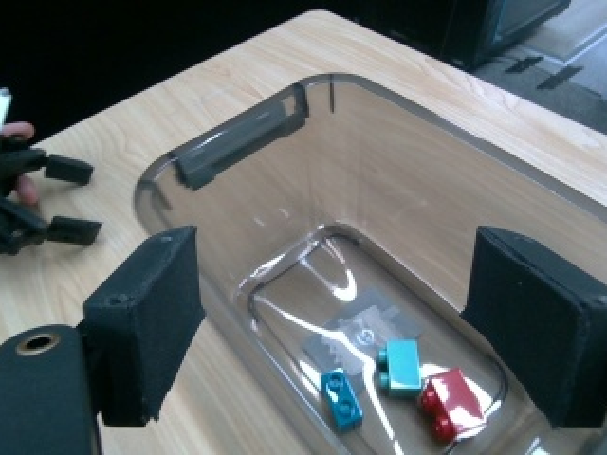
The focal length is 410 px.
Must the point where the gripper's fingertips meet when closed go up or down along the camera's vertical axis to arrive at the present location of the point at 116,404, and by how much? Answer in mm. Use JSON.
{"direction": "down", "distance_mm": 24}

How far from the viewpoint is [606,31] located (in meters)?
1.624

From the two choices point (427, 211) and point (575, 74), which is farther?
point (575, 74)

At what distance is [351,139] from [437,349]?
156mm

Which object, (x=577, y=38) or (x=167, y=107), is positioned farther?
(x=577, y=38)

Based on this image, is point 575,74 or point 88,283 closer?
point 88,283

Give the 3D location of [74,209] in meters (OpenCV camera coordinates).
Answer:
(-0.222, -0.018, 0.396)

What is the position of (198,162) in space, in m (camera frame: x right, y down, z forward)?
(-0.062, -0.039, 0.244)

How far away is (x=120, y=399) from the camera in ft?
0.229

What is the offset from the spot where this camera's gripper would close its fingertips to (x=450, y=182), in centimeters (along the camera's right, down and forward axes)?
(7.9, -3.3, 13.1)

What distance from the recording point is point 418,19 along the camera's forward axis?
1.383m

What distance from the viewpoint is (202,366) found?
0.946ft

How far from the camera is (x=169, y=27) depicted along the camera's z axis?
2.919 feet

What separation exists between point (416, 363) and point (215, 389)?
0.440 ft

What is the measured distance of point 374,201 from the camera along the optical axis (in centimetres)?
31.2

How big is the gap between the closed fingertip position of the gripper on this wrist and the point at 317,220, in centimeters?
23.5

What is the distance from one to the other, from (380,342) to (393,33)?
4.753 ft

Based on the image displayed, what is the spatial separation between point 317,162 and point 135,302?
0.251 metres

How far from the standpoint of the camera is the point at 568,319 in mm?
69

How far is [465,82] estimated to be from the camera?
1.519ft

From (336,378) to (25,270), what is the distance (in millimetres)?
288

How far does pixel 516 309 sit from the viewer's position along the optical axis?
83 mm

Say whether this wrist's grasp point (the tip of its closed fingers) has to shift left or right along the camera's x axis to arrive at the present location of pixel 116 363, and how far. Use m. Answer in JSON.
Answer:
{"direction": "left", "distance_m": 0.039}

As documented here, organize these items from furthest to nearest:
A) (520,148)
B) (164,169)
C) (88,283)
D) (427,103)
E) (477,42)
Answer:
1. (477,42)
2. (427,103)
3. (520,148)
4. (88,283)
5. (164,169)

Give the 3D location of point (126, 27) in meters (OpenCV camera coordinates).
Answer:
(-0.356, -0.402, 0.819)

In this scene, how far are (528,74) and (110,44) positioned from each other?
1388 millimetres

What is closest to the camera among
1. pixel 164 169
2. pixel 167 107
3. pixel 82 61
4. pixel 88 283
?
pixel 164 169
